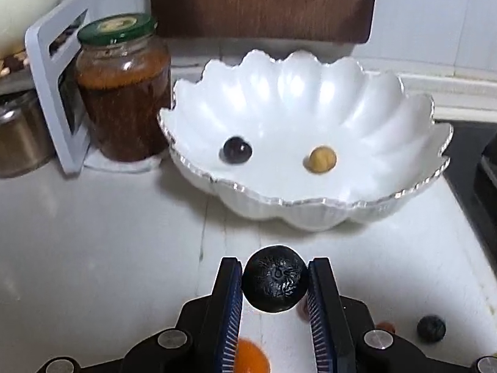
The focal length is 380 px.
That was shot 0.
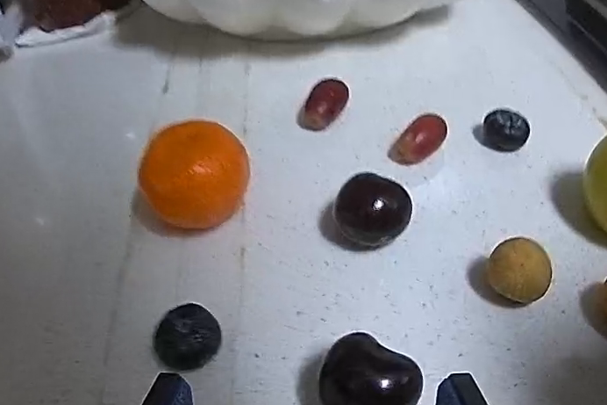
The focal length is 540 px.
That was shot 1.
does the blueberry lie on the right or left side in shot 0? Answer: Right
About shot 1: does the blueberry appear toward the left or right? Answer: Left
